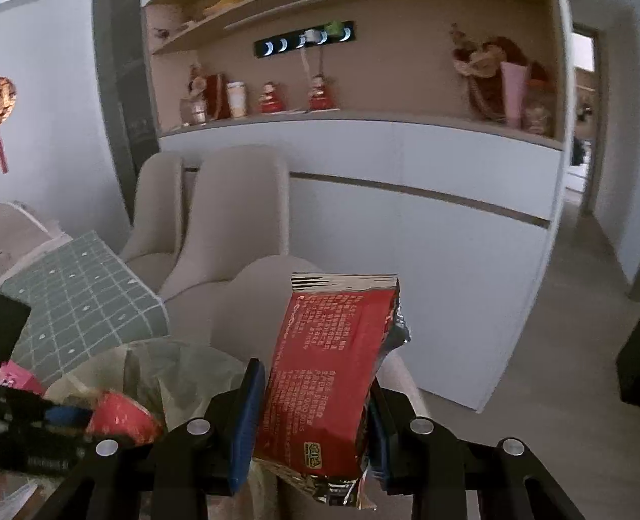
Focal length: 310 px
Give me the depth of the red snack wrapper located at <333, 380>. Use mm. Leave out the unit.
95

How far is the red snack wrapper located at <333, 380> to the point at <557, 340>, in mm? Leave out the unit.
1689

how far away is the point at <292, 91> from the camera in this shot
Use mm. Leave out the unit.
1170

The point at <323, 161> or the point at <352, 445>, farther from camera?
point at <323, 161>

